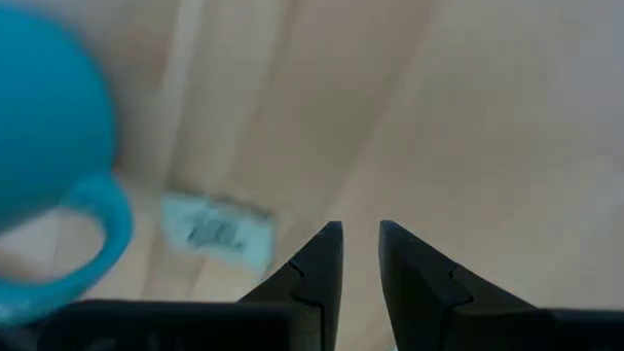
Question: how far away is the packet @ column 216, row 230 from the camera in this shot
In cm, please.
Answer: 16.5 cm

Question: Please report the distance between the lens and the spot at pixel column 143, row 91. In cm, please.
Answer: 15.2 cm

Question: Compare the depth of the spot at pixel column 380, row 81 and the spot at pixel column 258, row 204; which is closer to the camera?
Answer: The spot at pixel column 380, row 81

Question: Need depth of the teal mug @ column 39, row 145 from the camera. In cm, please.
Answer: 12.7 cm

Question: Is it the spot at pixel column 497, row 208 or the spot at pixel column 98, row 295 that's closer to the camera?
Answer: The spot at pixel column 497, row 208

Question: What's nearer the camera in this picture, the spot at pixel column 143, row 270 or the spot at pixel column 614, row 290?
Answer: The spot at pixel column 614, row 290

